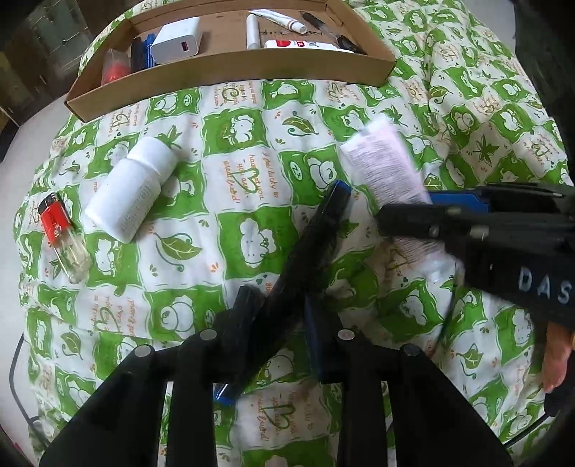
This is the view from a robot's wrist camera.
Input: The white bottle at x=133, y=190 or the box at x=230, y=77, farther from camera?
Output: The box is the more distant one.
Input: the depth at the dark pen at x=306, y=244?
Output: About 11.1 centimeters.
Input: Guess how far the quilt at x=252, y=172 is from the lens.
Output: Maybe 12.7 centimeters.
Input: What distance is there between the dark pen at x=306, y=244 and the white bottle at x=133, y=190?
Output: ~9.3 centimeters
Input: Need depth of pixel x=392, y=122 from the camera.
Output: Close to 14.4 centimeters.
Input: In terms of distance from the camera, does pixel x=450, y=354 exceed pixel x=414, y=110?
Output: no
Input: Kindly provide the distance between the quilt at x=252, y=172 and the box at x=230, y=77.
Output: Estimated: 9.3 centimeters.
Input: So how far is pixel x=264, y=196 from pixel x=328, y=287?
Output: Around 6.1 centimeters, point to point.
